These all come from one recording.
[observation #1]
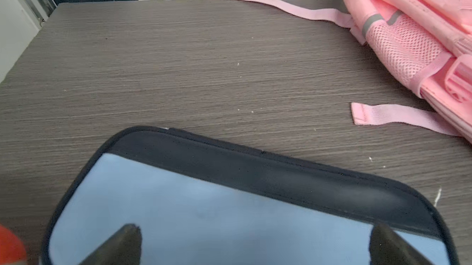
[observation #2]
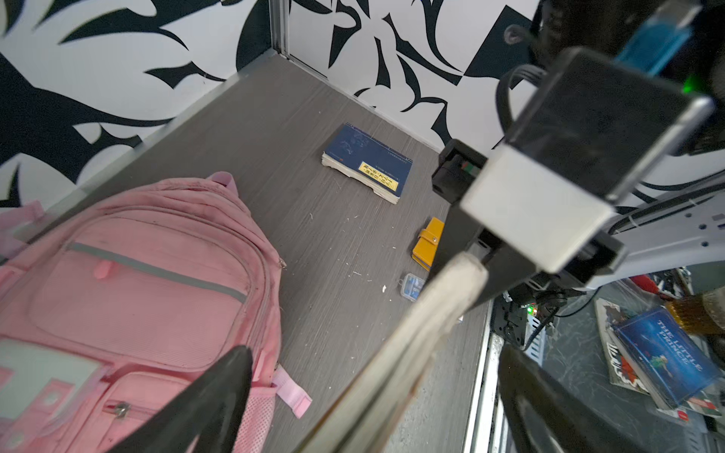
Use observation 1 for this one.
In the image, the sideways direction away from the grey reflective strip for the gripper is left.
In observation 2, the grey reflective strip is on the left.
